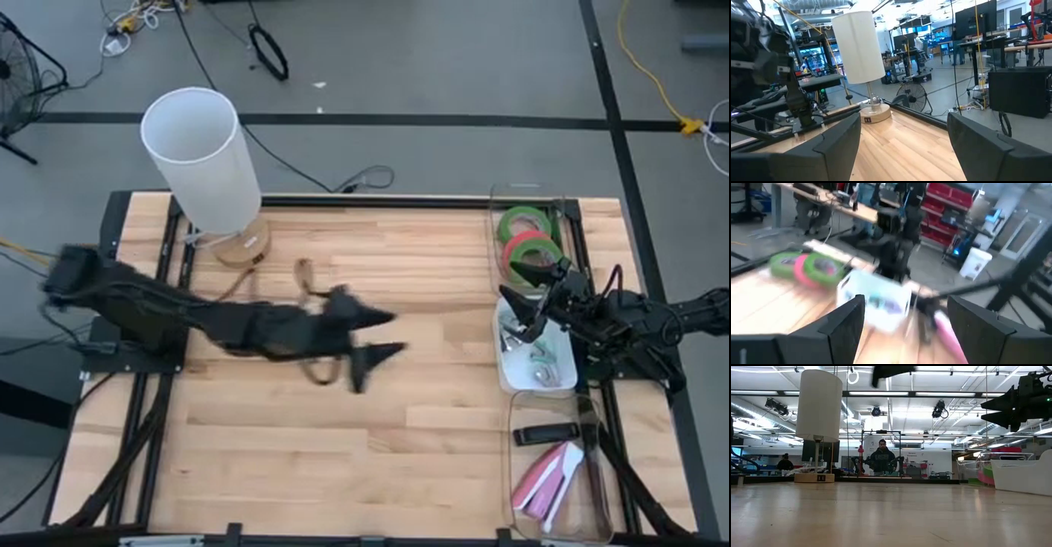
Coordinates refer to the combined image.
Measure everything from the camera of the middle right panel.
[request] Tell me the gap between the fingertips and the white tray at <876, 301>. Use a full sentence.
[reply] The gap between the jaw tips and the white tray at <876, 301> is about 42.6 centimetres.
